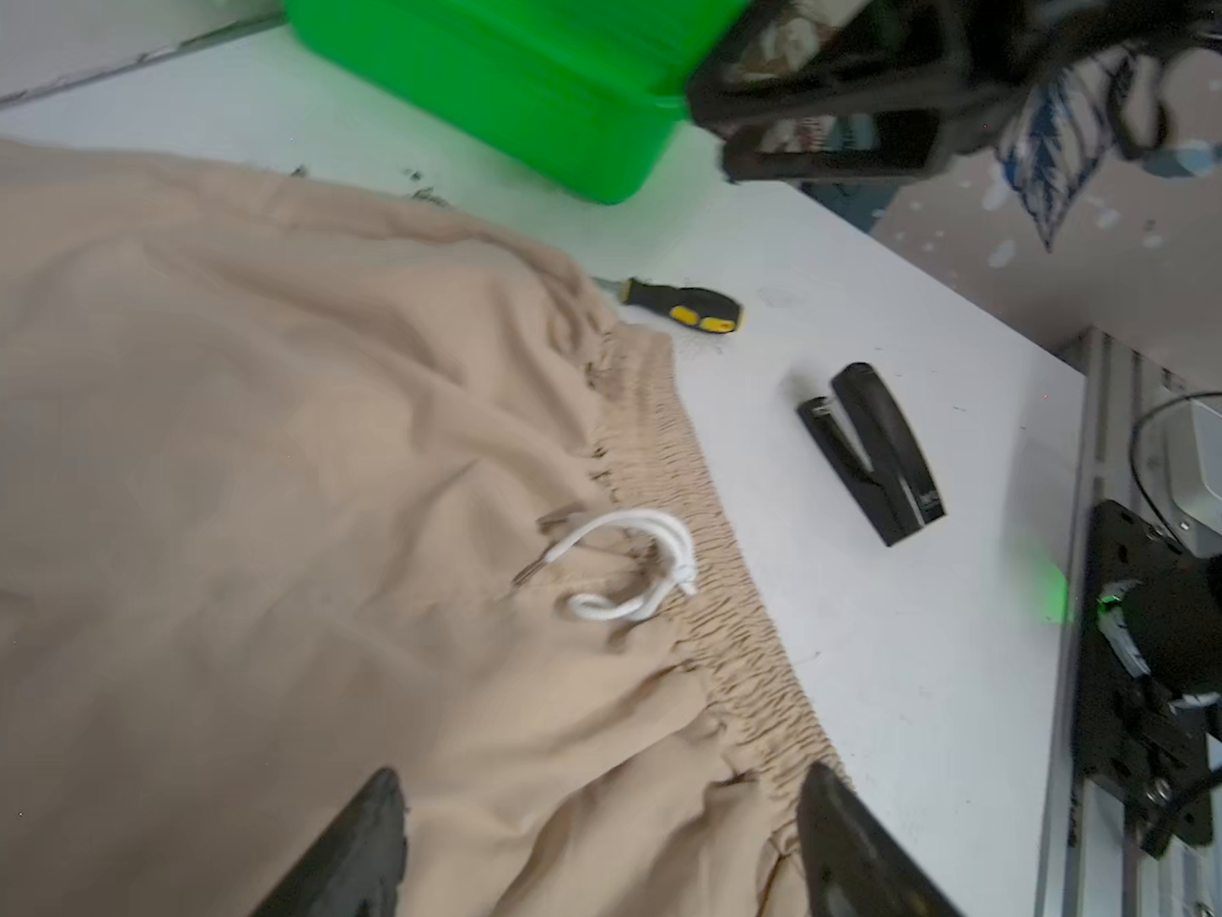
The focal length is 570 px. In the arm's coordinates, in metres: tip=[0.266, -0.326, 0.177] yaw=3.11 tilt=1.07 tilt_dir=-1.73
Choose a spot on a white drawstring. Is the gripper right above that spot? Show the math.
White drawstring: pixel (643, 520)
Where the gripper would land: (498, 842)
Offset right in the picture ≈ 0.055 m
Offset up in the picture ≈ 0.124 m
Picture right, in the arm's axes = (cos(yaw), sin(yaw)) = (cos(3.11), sin(3.11)) = (-1.000, 0.032)
Picture up, in the arm's axes = (-sin(yaw), cos(yaw)) = (-0.032, -1.000)
Move = offset right × picture right + offset up × picture up = 0.055 × (-1.000, 0.032) + 0.124 × (-0.032, -1.000) = (-0.059, -0.122) m
New position = tip + move = (0.266, -0.326) + (-0.059, -0.122) = (0.207, -0.448) m
Length of the move = √((-0.059)² + (-0.122)²) = 0.136 m
Lined up (within 0.02 m)? 0.136 ≥ 0.02, so no
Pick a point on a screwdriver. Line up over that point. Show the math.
Screwdriver: pixel (689, 305)
Where the gripper would land: (498, 842)
Offset right in the picture ≈ 0.100 m
Offset up in the picture ≈ 0.289 m
Picture right, in the arm's axes = (cos(yaw), sin(yaw)) = (cos(3.11), sin(3.11)) = (-1.000, 0.032)
Picture up, in the arm's axes = (-sin(yaw), cos(yaw)) = (-0.032, -1.000)
Move = offset right × picture right + offset up × picture up = 0.100 × (-1.000, 0.032) + 0.289 × (-0.032, -1.000) = (-0.109, -0.286) m
New position = tip + move = (0.266, -0.326) + (-0.109, -0.286) = (0.157, -0.612) m
Length of the move = √((-0.109)² + (-0.286)²) = 0.306 m
Lined up before moving (within 0.02 m)? 0.306 ≥ 0.02, so no
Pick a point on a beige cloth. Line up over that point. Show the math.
Beige cloth: pixel (81, 333)
Where the gripper would land: (498, 842)
Offset right in the picture ≈ -0.232 m
Offset up in the picture ≈ 0.205 m
Picture right, in the arm's axes = (cos(yaw), sin(yaw)) = (cos(3.11), sin(3.11)) = (-1.000, 0.032)
Picture up, in the arm's axes = (-sin(yaw), cos(yaw)) = (-0.032, -1.000)
Move = offset right × picture right + offset up × picture up = -0.232 × (-1.000, 0.032) + 0.205 × (-0.032, -1.000) = (0.225, -0.212) m
New position = tip + move = (0.266, -0.326) + (0.225, -0.212) = (0.491, -0.538) m
Length of the move = √(0.225² + (-0.212)²) = 0.309 m
Lined up before moving (within 0.02 m)? 0.309 ≥ 0.02, so no
